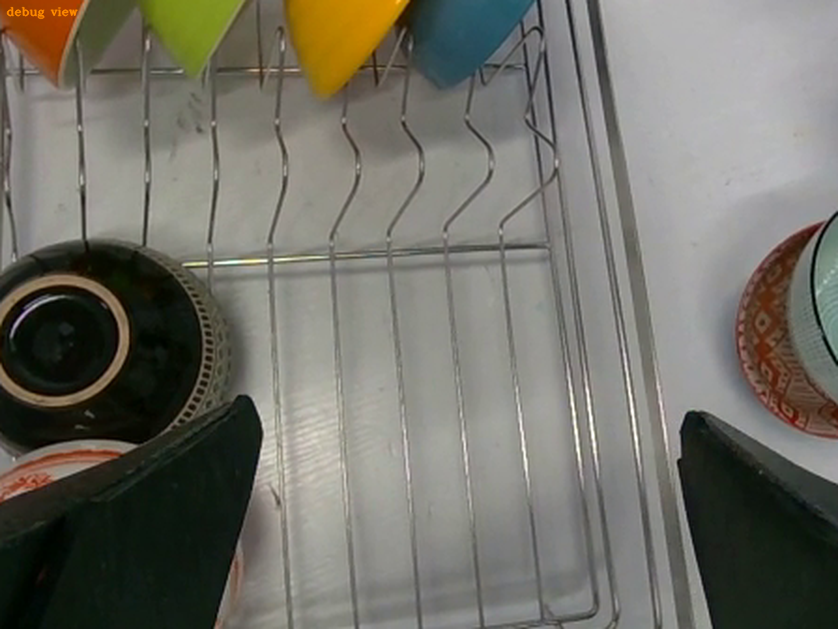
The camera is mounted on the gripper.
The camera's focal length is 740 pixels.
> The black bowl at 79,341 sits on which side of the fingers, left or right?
left
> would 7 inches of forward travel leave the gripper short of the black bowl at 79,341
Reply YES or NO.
NO
